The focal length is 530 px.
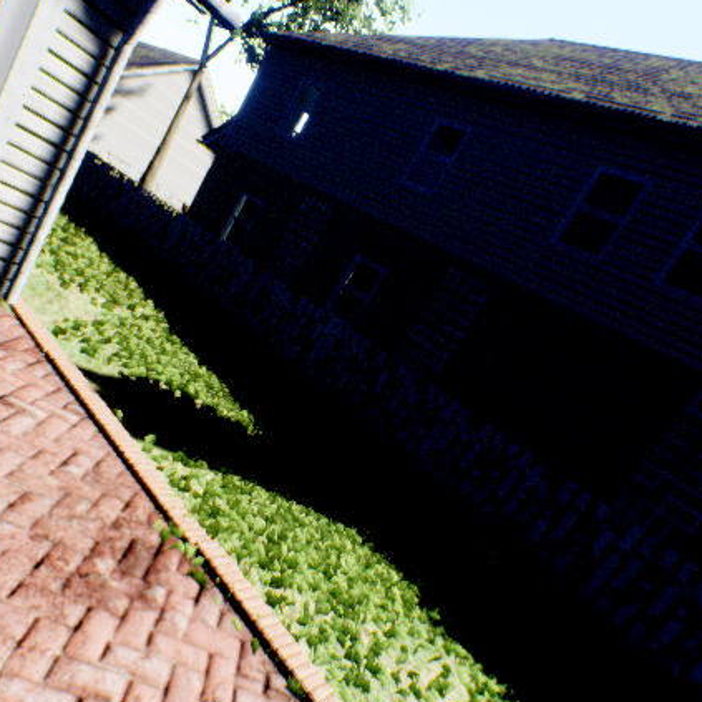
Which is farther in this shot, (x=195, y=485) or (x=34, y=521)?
(x=195, y=485)

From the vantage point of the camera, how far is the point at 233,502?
4.03m

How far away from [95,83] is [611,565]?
7.26 m

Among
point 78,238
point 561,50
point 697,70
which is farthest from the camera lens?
point 561,50

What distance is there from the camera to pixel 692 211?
937 centimetres

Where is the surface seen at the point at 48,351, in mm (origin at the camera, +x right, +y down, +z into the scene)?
(-2703, 11, 4629)

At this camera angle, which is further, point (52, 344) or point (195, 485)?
point (52, 344)

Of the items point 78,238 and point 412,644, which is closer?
point 412,644

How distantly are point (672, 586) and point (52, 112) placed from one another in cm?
772

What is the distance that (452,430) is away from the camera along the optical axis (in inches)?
294

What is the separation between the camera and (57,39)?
14.9 feet

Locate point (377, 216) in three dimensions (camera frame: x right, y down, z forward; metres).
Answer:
(0.60, -3.16, 13.02)

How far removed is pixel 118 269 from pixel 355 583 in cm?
640

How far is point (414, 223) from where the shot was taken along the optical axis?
12393 mm

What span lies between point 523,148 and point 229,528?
10.3m

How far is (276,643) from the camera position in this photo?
287 centimetres

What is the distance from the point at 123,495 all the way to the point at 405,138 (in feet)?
38.3

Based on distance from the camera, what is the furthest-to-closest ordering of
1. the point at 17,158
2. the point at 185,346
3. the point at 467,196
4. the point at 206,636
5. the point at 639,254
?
the point at 467,196
the point at 639,254
the point at 185,346
the point at 17,158
the point at 206,636

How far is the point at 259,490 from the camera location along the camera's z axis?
443 centimetres

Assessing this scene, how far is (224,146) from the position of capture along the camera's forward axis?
55.7 ft

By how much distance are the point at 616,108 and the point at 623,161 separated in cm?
100

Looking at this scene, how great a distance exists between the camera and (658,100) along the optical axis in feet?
36.3

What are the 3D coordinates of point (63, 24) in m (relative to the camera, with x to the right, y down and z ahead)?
(-2.39, -2.69, 4.52)
